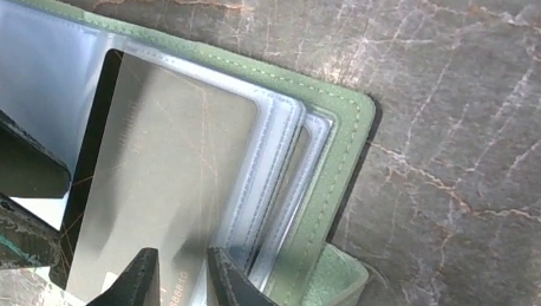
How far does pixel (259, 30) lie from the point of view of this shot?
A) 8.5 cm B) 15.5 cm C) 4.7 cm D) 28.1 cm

B)

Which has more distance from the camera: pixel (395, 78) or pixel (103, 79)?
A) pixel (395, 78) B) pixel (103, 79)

B)

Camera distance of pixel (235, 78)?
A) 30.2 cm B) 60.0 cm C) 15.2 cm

C)

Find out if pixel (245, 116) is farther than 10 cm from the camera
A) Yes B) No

A)

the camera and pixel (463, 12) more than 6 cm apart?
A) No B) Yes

B)

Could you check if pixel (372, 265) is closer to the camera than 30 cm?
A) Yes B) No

A)

